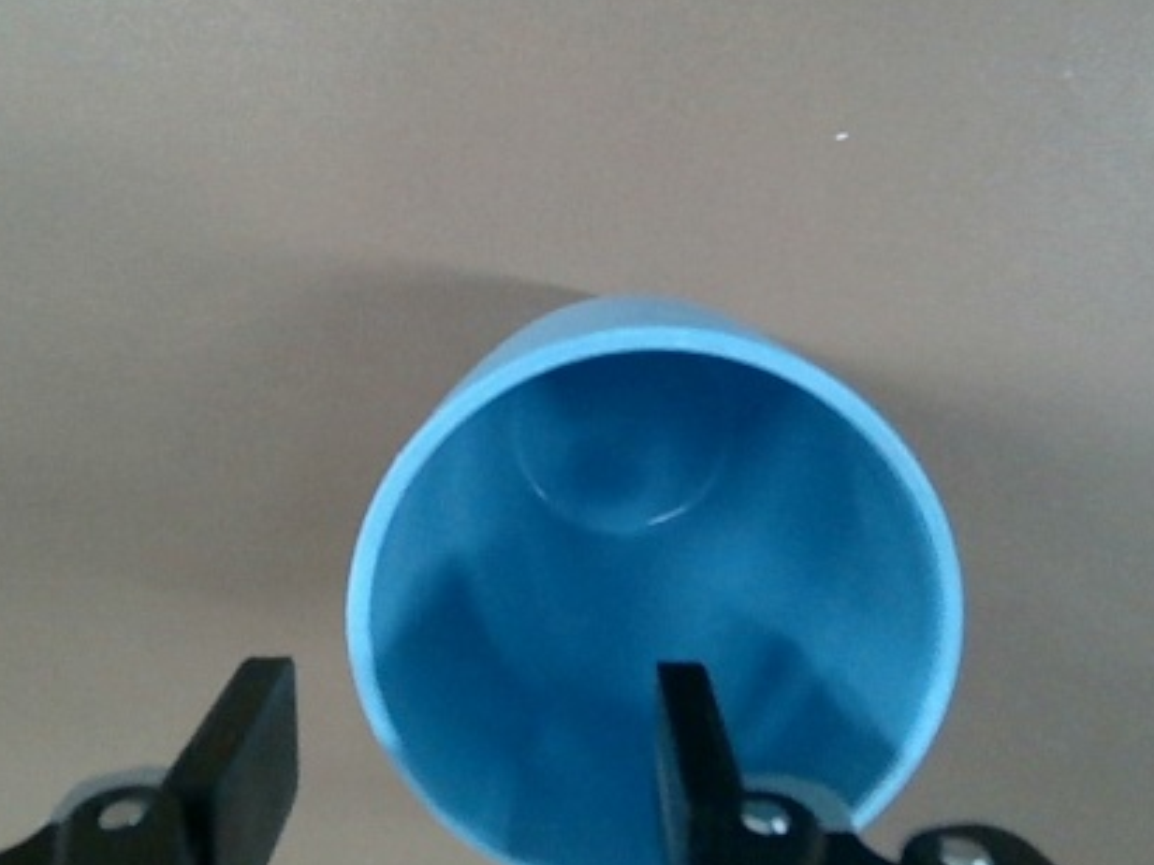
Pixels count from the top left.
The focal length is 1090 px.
### will need to grip the matte light-blue cup, how wide is it
Use m.
0.078

### In this picture, how far from the camera is the matte light-blue cup, in m?
0.245

